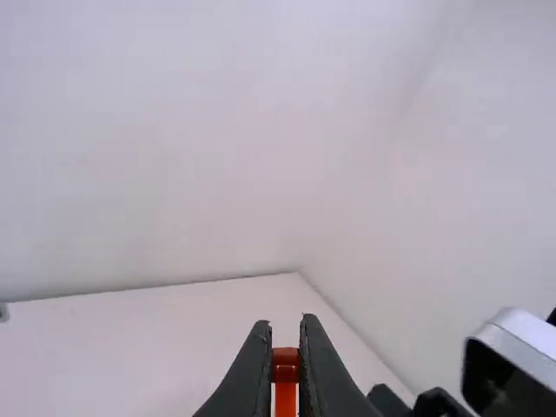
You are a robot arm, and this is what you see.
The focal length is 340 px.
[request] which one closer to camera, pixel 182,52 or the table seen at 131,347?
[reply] pixel 182,52
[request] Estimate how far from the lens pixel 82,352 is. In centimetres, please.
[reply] 47.6 centimetres
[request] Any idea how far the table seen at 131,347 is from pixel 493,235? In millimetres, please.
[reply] 797 millimetres
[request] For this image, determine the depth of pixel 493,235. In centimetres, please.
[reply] 79.8 centimetres
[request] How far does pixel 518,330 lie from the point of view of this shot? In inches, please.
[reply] 4.5 inches
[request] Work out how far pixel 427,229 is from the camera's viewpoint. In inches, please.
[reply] 34.9 inches
